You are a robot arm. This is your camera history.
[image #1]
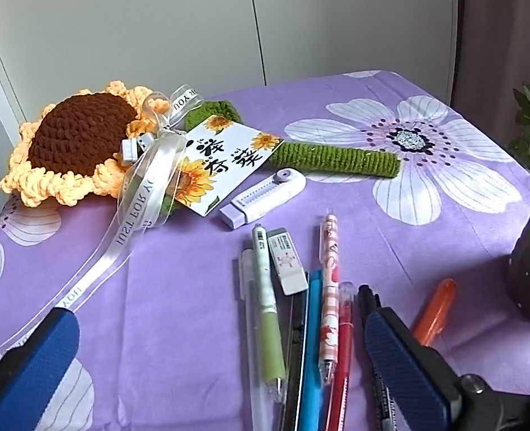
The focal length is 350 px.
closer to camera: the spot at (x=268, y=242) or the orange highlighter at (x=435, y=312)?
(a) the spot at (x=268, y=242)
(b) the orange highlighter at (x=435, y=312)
(b)
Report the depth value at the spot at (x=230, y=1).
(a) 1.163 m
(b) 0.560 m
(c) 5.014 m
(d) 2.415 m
(b)
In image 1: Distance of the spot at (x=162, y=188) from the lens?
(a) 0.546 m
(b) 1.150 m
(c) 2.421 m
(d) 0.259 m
(d)
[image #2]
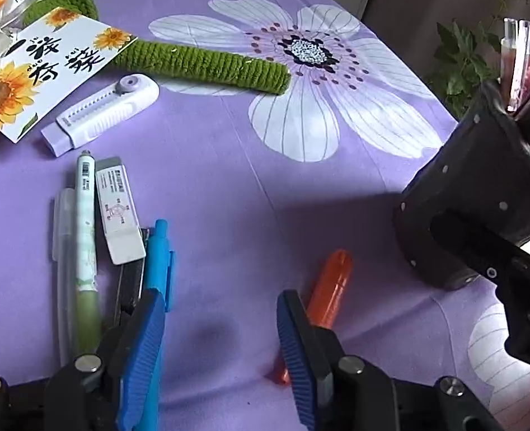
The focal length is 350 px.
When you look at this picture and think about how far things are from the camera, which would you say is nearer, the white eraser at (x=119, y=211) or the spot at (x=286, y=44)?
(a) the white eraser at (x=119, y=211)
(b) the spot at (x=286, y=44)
(a)
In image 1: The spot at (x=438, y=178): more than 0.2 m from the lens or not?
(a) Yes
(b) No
(a)
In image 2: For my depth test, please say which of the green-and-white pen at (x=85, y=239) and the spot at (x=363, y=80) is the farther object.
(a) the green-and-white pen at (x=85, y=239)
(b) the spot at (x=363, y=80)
(b)
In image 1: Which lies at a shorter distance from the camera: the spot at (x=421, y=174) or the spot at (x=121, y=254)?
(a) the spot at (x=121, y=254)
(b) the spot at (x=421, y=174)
(a)
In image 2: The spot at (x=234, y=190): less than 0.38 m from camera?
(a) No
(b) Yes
(b)
